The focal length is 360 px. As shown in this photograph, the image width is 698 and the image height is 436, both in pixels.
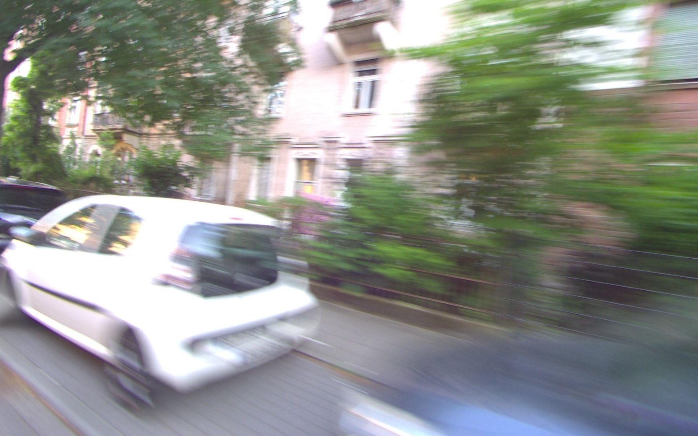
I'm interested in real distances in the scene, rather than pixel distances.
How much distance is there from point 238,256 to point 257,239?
681mm

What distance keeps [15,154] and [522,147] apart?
757 inches

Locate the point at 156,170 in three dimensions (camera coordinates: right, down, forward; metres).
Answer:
(-8.03, -2.29, 14.81)

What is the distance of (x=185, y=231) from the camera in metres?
2.68

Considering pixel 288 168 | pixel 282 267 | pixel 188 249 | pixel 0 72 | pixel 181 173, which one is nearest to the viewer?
pixel 188 249

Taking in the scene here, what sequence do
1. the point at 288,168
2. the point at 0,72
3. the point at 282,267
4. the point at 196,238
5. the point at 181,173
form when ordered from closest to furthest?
the point at 196,238 → the point at 282,267 → the point at 0,72 → the point at 288,168 → the point at 181,173

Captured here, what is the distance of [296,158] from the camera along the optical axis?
14238 mm

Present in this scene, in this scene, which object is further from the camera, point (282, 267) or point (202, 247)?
point (282, 267)

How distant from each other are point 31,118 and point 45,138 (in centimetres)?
71

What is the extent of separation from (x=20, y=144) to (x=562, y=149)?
16.4 m

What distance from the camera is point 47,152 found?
12.4 m

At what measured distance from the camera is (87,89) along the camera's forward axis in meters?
6.71

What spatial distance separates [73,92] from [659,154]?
31.0 ft

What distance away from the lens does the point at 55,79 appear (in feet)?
21.5

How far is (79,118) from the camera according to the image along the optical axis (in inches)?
955

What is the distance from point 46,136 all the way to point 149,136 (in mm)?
7755

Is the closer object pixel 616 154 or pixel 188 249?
pixel 188 249

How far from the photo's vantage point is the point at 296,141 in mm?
14211

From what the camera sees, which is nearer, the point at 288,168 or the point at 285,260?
the point at 285,260

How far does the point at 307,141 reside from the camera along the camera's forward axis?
1392cm

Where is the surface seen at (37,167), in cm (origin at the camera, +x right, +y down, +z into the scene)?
(-1043, -194, 1196)

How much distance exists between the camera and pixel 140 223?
115 inches

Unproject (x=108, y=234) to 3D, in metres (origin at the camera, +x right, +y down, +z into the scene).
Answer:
(-1.99, 0.05, 2.95)
